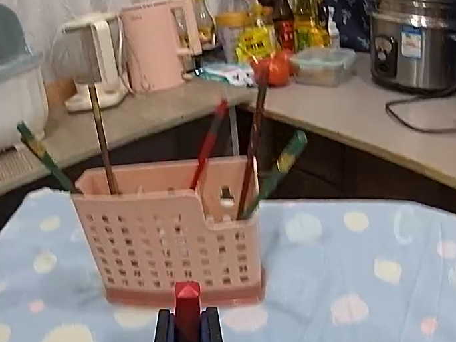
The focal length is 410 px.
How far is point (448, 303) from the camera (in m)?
0.37
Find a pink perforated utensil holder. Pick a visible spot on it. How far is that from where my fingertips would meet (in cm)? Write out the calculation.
Where the fingertips would meet: pixel (193, 336), depth ~ 12.9 cm
Pink perforated utensil holder: pixel (159, 235), depth ~ 40.9 cm
Forward = object depth - fingertip depth = 40.9 - 12.9 = 28.0 cm
Right of the fingertips ~ -3.2 cm
Down from the fingertips ~ -2.4 cm
Straight-line distance = sqrt(forward**2 + right**2 + down**2) = sqrt(28.0**2 + (-3.2)**2 + (-2.4)**2) = 28.3 cm
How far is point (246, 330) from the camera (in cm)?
41.1
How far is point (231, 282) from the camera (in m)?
0.44
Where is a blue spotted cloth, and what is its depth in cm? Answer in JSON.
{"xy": [387, 316], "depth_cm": 38.3}
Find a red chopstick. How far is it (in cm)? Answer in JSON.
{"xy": [195, 178], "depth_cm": 42.6}
